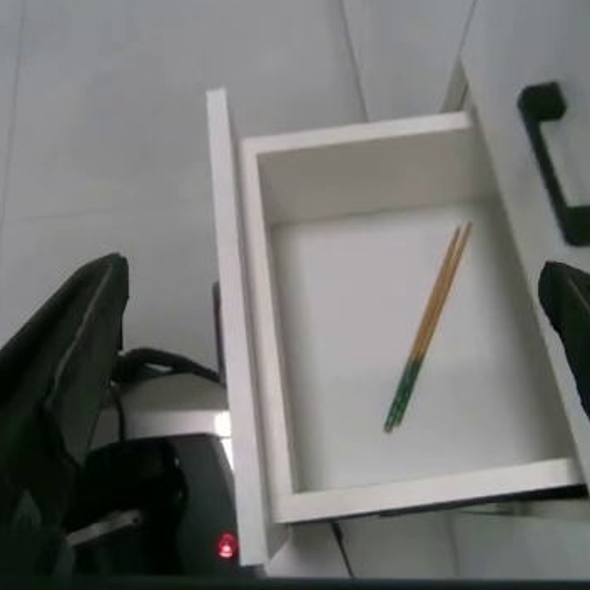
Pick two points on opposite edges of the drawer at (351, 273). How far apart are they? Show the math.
Real span ≈ 30.9 cm
Edges: (317, 131), (409, 508)
Apparent span = √((409 - 317)² + (508 - 131)²) = 388 px
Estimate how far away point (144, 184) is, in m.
1.048
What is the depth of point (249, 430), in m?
0.359
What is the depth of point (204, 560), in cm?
63.4
